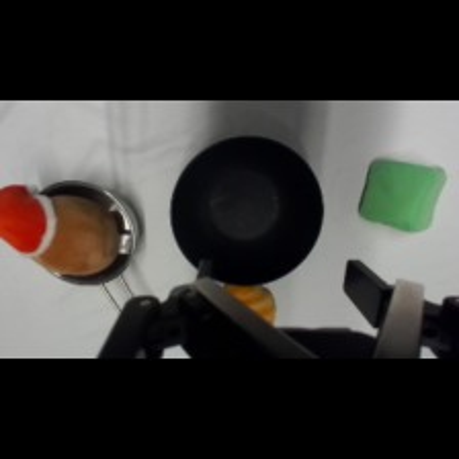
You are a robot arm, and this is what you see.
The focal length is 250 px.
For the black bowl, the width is 173 mm.
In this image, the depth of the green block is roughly 304 mm.
